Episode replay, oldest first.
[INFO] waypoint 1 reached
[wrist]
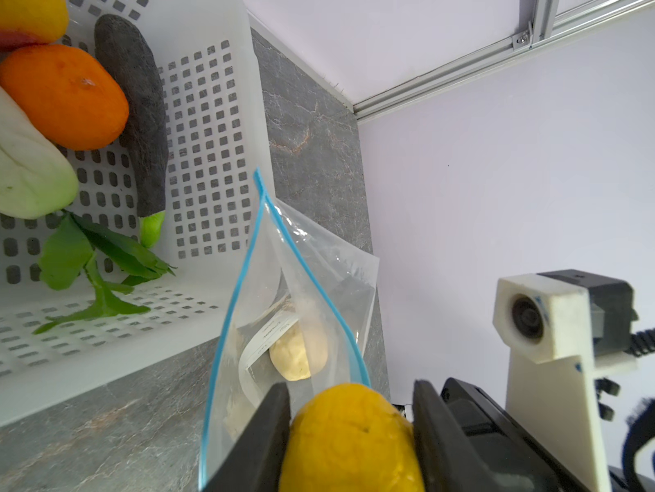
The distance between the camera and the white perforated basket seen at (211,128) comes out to 22.3 centimetres.
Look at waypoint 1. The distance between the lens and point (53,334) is 15.0 centimetres.
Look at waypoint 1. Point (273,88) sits 41.6 centimetres from the camera.
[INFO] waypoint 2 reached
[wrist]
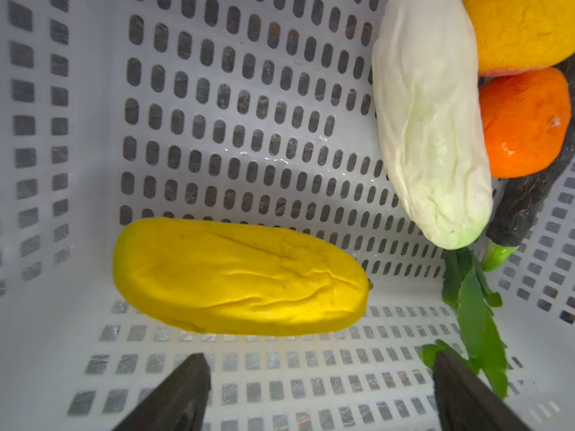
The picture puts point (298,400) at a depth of 12.4 centimetres.
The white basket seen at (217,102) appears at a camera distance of 13.9 centimetres.
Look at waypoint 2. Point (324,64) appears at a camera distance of 14.2 centimetres.
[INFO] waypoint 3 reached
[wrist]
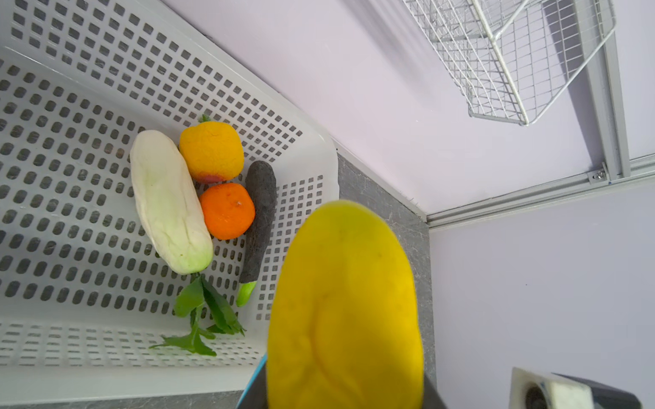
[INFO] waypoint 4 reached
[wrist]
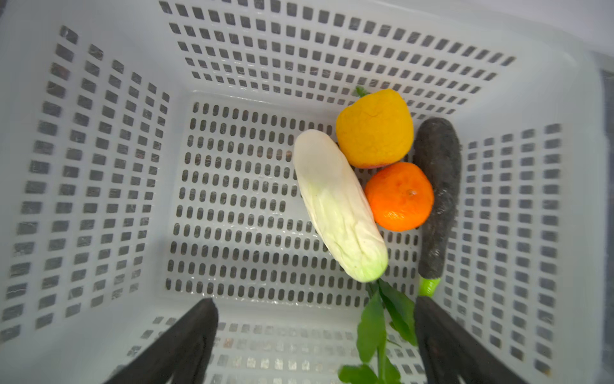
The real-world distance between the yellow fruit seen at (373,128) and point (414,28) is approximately 6.4 centimetres.
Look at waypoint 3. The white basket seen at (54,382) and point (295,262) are 17.2 centimetres apart.
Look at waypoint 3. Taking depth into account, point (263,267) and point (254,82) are 19.5 centimetres apart.
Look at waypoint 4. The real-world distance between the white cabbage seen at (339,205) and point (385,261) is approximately 5.9 centimetres.
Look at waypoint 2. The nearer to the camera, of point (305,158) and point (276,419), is point (276,419).
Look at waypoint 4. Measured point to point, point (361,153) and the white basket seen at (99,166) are 19.3 centimetres apart.
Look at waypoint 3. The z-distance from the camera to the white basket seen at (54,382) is 15.1 centimetres.
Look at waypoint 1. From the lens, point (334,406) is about 8.5 centimetres away.
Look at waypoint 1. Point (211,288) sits 22.4 centimetres from the camera.
